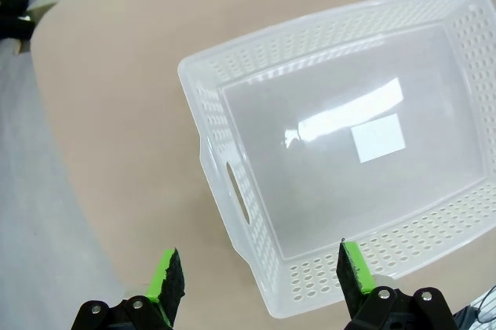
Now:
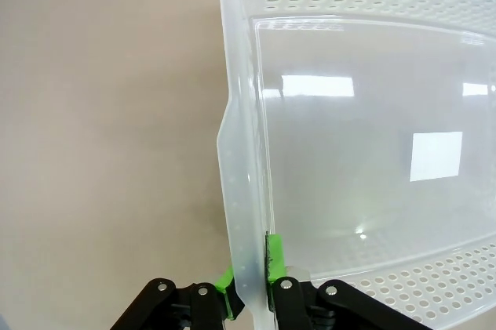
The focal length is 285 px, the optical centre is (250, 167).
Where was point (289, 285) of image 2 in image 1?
on the gripper
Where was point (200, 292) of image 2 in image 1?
on the gripper
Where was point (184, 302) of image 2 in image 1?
on the gripper
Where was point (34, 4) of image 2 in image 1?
[228, 3]
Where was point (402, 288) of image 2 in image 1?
out of view
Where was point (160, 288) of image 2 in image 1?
on the gripper
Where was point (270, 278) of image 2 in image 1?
on the gripper
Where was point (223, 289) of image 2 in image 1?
on the gripper
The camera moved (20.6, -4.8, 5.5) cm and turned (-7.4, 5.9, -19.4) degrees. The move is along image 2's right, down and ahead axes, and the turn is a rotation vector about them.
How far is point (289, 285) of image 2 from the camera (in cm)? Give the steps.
Match in image 1: it moves with the camera, so can't triangulate
Estimated depth ≈ 10.1 cm
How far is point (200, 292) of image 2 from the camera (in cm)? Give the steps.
Match in image 1: it moves with the camera, so can't triangulate
Estimated depth ≈ 10.0 cm
